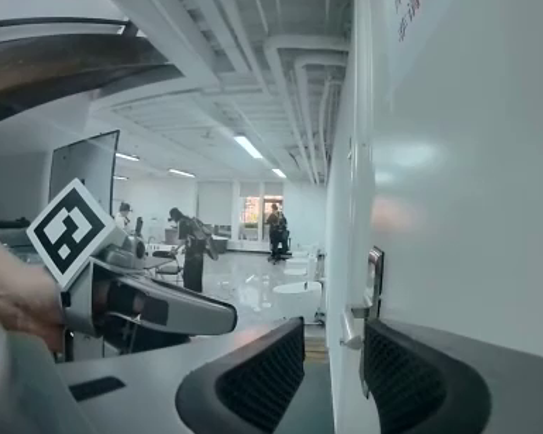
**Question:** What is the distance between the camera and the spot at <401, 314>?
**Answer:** I'd say 23.2 centimeters.

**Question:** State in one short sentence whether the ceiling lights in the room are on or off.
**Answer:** The ceiling lights are on.

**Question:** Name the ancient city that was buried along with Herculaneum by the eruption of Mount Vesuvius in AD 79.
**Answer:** Pompeii

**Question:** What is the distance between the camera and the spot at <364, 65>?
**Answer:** Roughly 47.6 centimeters from the viewpoint.

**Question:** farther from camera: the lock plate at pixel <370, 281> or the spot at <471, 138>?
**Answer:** The lock plate at pixel <370, 281> lies farther out.

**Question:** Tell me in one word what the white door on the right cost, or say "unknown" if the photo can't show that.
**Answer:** Unknown

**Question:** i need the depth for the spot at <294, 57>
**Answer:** The spot at <294, 57> sits about 122.1 centimeters away.

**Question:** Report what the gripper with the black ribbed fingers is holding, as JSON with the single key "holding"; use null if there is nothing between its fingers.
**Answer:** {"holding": null}

